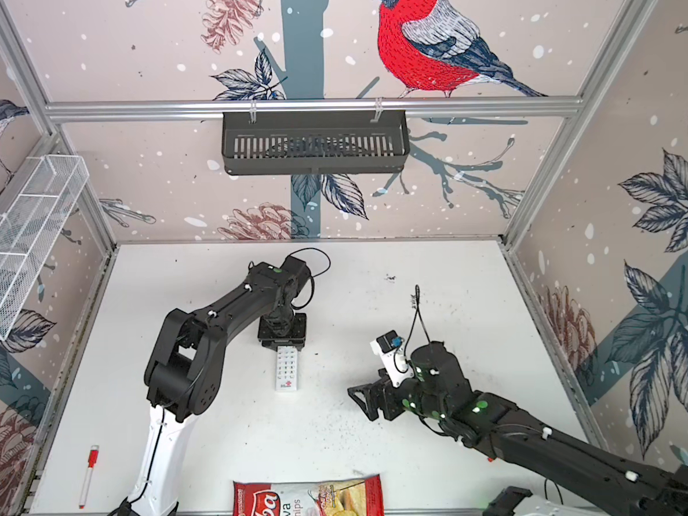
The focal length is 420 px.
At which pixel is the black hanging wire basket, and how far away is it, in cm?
(251, 145), 97.3 cm
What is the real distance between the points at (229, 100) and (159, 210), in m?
0.402
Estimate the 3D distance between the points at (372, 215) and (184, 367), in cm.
82.6
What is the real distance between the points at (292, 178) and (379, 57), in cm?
36.7
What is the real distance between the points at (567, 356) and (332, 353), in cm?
57.7
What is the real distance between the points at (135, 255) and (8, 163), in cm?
43.1
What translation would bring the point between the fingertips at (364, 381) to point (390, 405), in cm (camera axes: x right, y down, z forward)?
2.8, 1.6, -10.4
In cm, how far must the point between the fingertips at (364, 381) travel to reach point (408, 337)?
15.7
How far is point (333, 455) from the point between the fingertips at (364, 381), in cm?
16.5
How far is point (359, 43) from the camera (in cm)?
89.4
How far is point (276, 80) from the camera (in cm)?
94.9
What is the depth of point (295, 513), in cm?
73.5
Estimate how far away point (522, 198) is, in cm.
118.2
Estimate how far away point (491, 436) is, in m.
0.580
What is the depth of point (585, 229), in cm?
94.9
